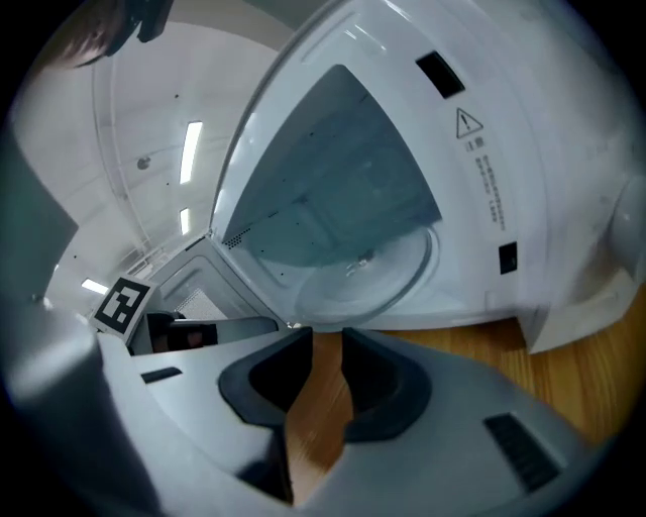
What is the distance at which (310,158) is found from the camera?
22.5 cm

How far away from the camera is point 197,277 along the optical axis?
0.653ft

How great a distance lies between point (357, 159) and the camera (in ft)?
0.902

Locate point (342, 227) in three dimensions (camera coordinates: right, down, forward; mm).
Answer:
(41, -74, 407)

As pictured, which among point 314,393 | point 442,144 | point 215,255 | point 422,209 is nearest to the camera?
point 442,144

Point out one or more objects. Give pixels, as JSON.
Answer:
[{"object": "open microwave", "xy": [524, 202]}]

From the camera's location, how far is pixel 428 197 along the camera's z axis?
261mm

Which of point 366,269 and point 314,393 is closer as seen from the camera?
point 314,393

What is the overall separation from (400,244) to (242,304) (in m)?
0.280

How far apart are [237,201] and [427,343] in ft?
0.792

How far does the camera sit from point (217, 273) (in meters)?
0.219

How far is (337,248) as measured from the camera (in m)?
0.396

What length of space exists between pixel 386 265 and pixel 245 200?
0.652ft

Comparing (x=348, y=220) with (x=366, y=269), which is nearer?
(x=366, y=269)

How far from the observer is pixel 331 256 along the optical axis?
37.3 cm

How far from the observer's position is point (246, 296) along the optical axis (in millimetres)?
242

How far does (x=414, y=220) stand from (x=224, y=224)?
31.2 centimetres

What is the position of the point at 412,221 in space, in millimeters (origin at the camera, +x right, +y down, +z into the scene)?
(158, -63, 261)
